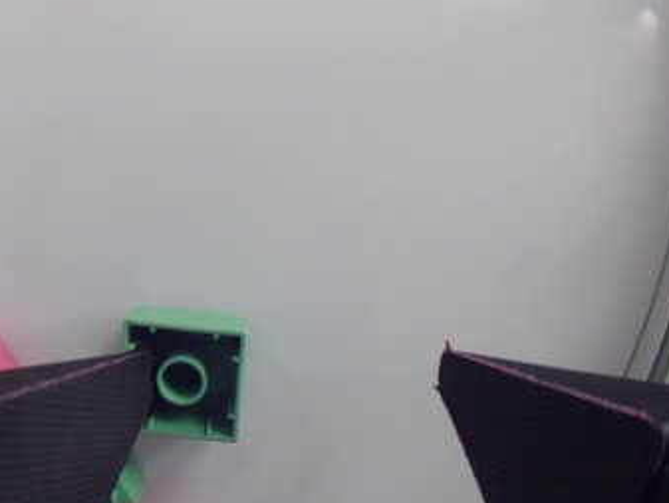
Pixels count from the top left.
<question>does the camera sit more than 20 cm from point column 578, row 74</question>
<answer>no</answer>
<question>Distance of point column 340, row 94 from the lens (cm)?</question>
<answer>13.3 cm</answer>
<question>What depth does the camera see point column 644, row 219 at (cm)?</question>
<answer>16.9 cm</answer>
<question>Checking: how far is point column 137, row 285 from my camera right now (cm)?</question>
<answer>12.2 cm</answer>
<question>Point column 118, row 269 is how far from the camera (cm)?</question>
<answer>12.0 cm</answer>
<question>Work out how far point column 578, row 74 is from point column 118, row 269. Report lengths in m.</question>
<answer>0.184 m</answer>
